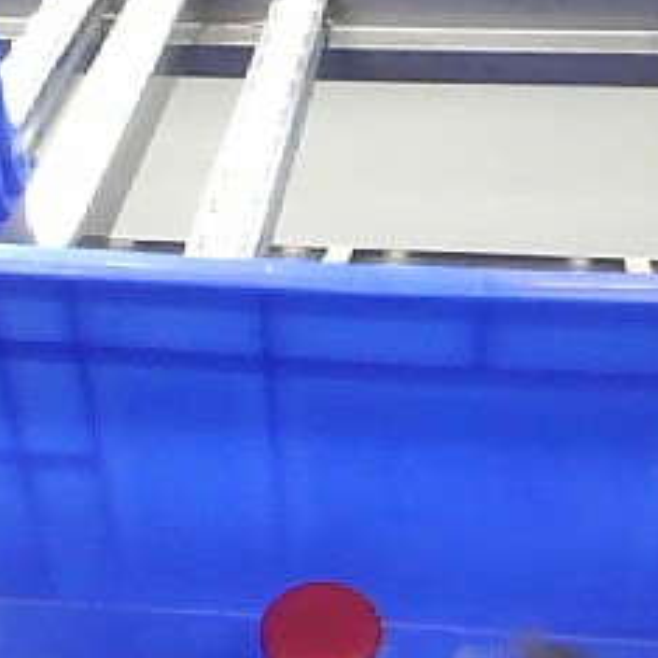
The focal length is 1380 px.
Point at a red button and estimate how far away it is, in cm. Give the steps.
Pixel: (320, 625)
Edges: (261, 634), (382, 634)
Size in the image = 382 - 261 = 121 px
True size ≈ 3.8 cm
Depth = focal length · true size / size in the image = 1380 · 3.8 / 121 = 43.3 cm
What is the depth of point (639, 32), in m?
1.052
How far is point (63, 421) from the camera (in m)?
0.478
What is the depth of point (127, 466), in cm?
48.8
